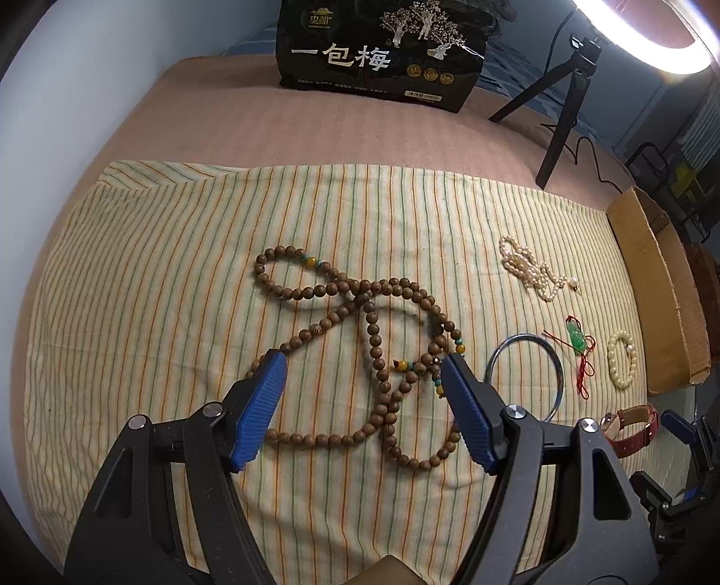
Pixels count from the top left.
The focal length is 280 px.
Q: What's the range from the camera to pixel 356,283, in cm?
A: ~16.2 cm
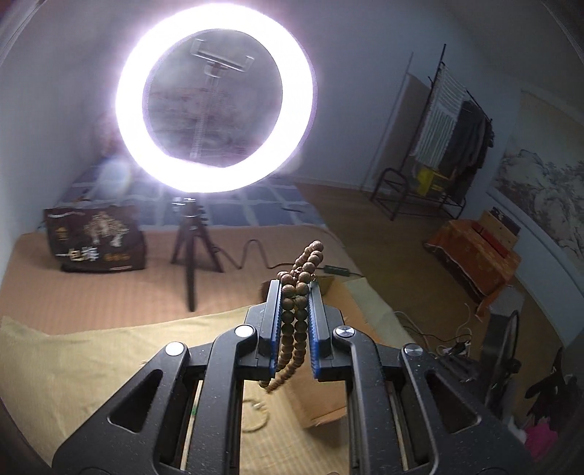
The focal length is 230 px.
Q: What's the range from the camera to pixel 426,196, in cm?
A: ~191.1 cm
